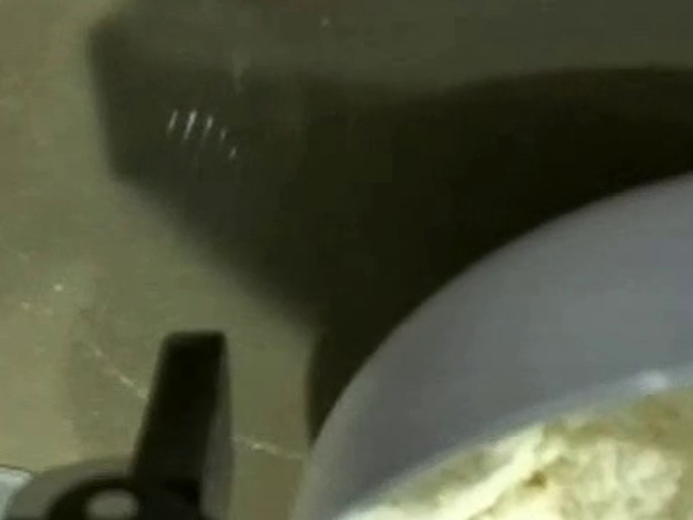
Compute the depth of point (x=541, y=154) in camera coordinates.
(A) 137 mm
(B) 207 mm
(C) 91 mm
(B)
How far away from the viewer does point (x=94, y=335) sit?
(A) 128 mm
(B) 246 mm
(B)
Is point (x=306, y=409) less than 400 mm away from where the picture was taken?
(A) No
(B) Yes
(B)
Q: distance between point (x=541, y=154) and point (x=306, y=409)?
(A) 127 mm
(B) 29 mm
(C) 47 mm
(D) 77 mm
(D)
Quick one: depth of point (x=11, y=62)?
(A) 205 mm
(B) 139 mm
(A)
Measure how far point (x=656, y=225) and point (x=94, y=335) are from each other.
(A) 124 mm
(B) 61 mm
(A)
Depth order question: does point (x=564, y=319) come after point (x=319, y=229) going away from the camera?
(A) Yes
(B) No
(B)
